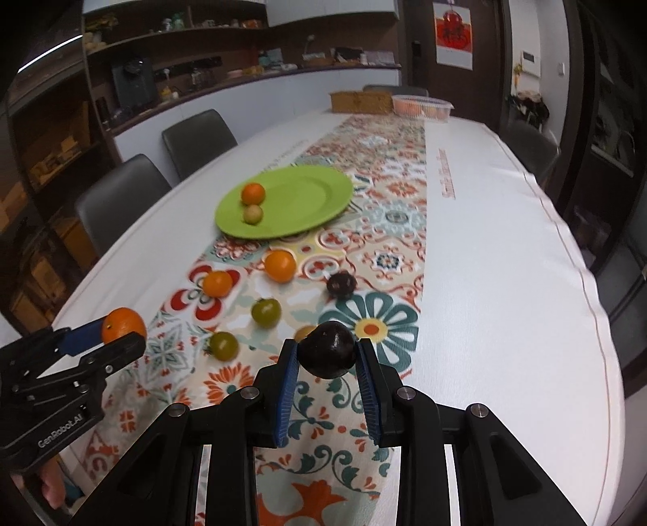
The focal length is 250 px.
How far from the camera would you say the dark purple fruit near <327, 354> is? 10.6 centimeters
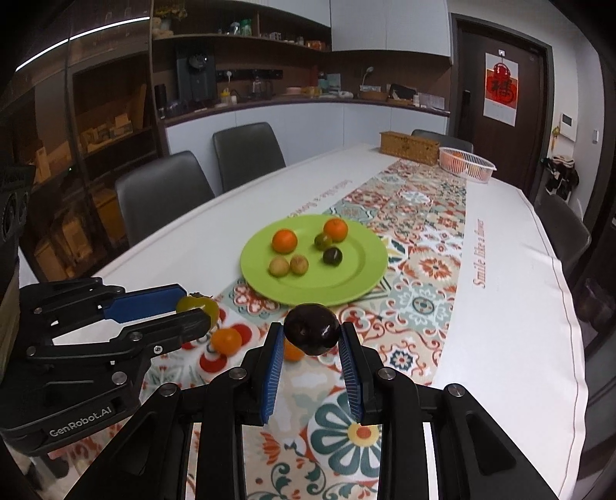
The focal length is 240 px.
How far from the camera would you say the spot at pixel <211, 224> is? 47.5 centimeters
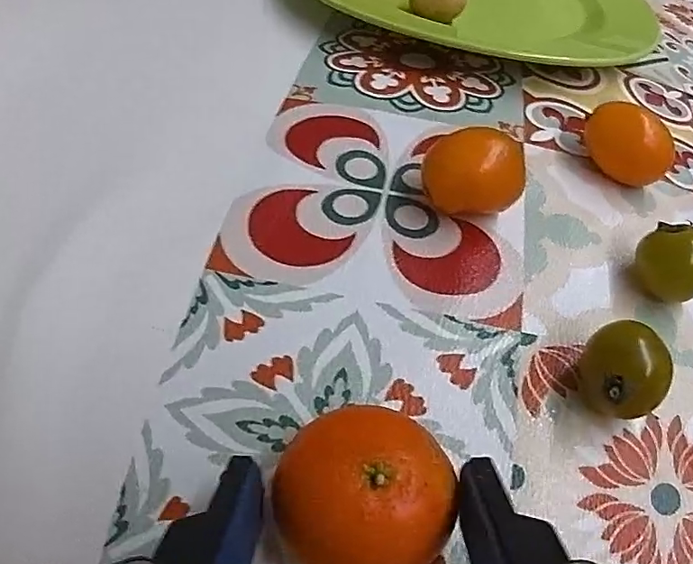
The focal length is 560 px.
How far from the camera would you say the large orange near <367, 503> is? 10.0 centimeters
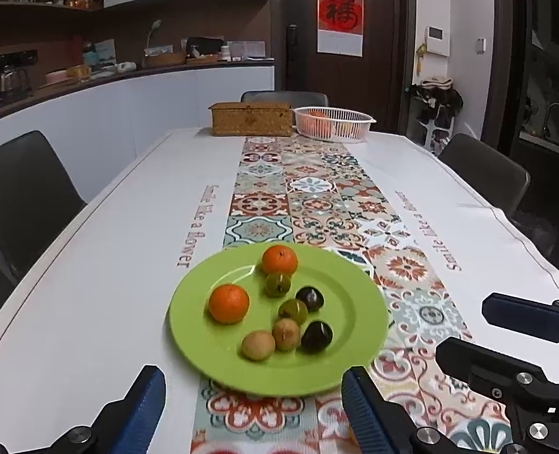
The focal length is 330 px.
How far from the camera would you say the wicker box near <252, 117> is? 99.0 centimeters
